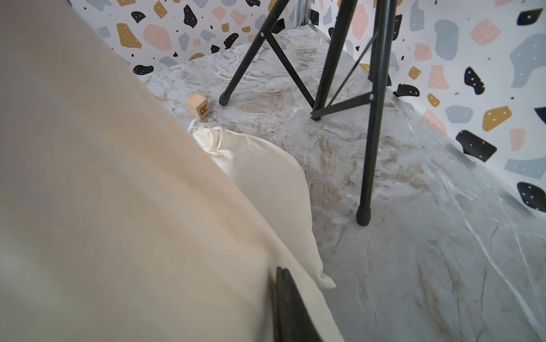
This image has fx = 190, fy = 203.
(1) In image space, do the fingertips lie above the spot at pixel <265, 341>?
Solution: Yes.
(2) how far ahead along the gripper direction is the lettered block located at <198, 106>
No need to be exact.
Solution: Roughly 30 cm ahead of the tips.
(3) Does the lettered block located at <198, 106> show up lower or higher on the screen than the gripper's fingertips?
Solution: The lettered block located at <198, 106> is higher in the image.
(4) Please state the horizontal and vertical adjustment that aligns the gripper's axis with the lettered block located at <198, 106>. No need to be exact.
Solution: The sideways and vertical offset from the gripper's axis to the lettered block located at <198, 106> is 13 cm to the left and 3 cm up.
